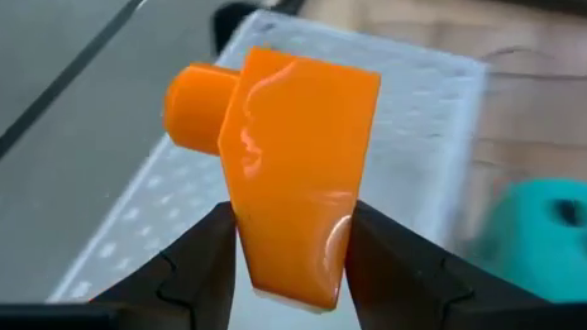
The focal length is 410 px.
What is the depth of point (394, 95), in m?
0.268
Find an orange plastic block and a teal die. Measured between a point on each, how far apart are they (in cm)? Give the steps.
Orange plastic block: at (277, 115), depth: about 10.5 cm
Teal die: at (567, 240), depth: about 20.2 cm
Difference across the image: about 16.0 cm
Depth difference = 20.2 - 10.5 = 9.7 cm
Distance = sqrt(difference across the image^2 + depth difference^2) = sqrt(16.0^2 + 9.7^2) = 18.7 cm
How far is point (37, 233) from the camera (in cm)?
127.9
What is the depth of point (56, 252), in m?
1.239
